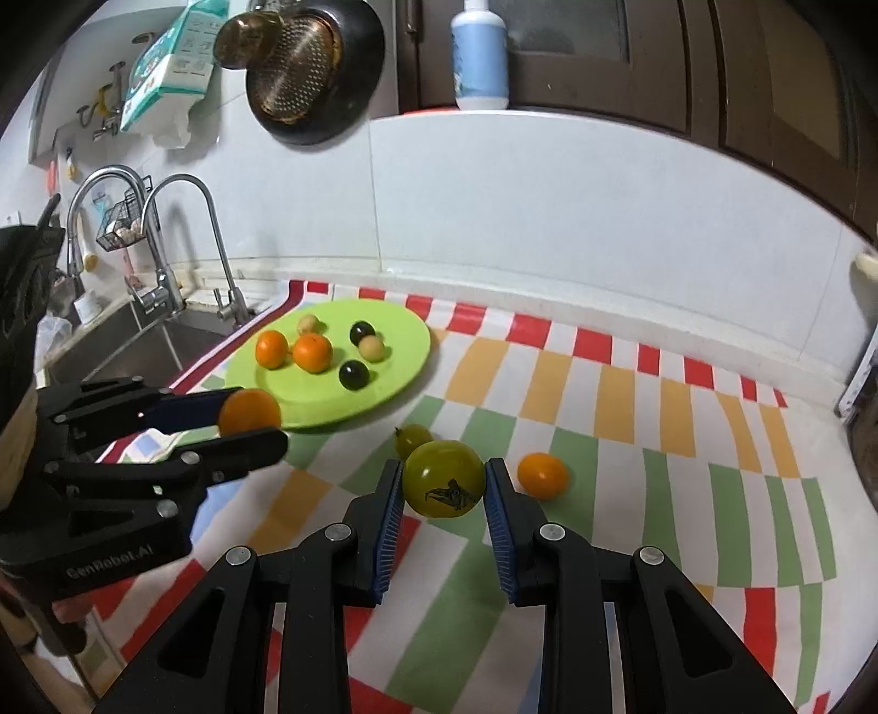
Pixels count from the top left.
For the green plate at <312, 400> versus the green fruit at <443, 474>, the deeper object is the green plate.
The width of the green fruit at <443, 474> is 3 centimeters.
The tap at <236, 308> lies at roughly 44 centimeters from the camera.
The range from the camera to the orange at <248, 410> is 14 centimeters.
